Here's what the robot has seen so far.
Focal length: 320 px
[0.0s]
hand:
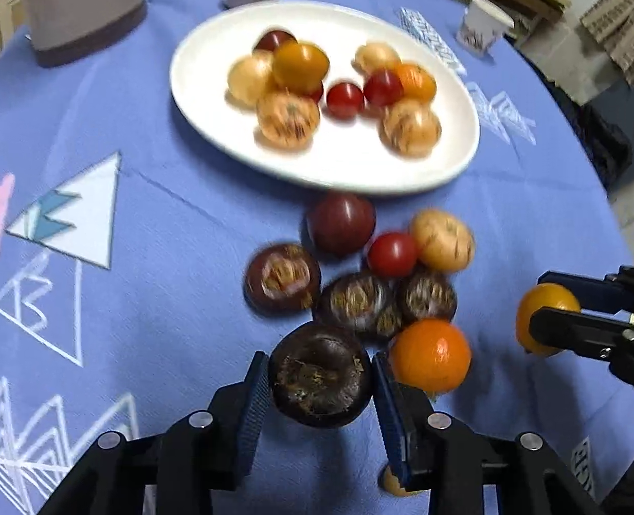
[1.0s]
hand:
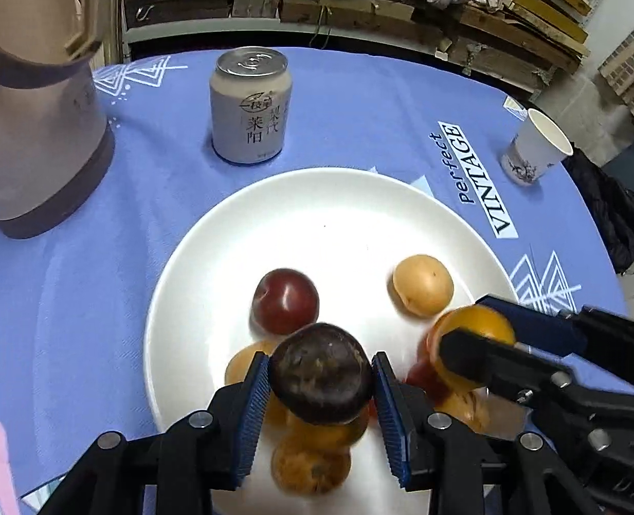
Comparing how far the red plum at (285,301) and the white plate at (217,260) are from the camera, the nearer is the red plum.
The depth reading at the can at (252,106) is 0.207 metres.
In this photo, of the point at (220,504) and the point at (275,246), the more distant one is the point at (275,246).
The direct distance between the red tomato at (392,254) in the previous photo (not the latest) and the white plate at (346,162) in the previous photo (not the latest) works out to 0.078 metres.
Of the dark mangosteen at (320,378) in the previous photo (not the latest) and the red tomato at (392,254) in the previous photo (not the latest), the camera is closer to the dark mangosteen.
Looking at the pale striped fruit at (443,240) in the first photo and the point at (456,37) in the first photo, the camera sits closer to the pale striped fruit at (443,240) in the first photo.
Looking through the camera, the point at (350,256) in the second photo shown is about 0.229 metres away.
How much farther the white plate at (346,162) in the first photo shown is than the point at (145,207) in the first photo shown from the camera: 0.033 metres.
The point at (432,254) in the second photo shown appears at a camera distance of 0.239 metres.
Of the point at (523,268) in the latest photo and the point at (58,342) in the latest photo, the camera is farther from the point at (523,268) in the latest photo.
